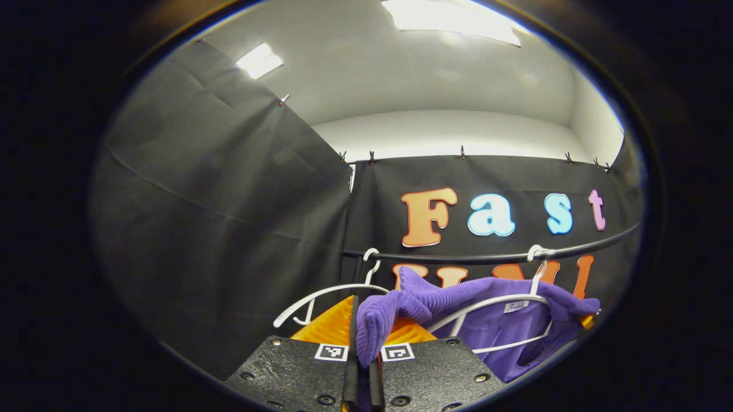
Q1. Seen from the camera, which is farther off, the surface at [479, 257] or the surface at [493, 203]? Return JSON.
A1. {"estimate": "surface at [493, 203]"}

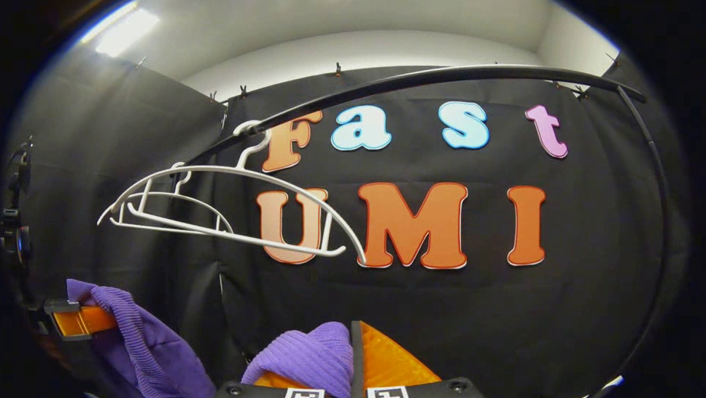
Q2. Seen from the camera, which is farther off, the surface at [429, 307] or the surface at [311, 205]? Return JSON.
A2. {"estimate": "surface at [311, 205]"}

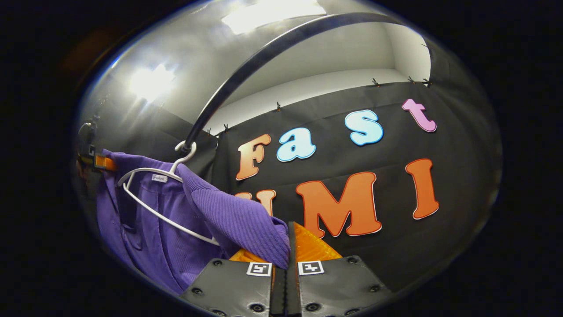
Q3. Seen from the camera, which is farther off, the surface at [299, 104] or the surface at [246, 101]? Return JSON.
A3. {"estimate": "surface at [246, 101]"}

